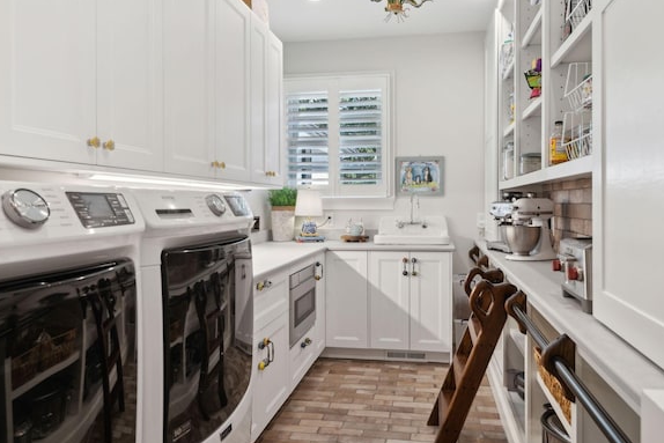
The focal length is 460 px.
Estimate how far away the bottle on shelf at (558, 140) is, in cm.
189.6
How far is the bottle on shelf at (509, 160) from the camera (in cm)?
288.1
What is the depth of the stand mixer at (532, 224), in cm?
245.5
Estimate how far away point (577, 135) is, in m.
1.834
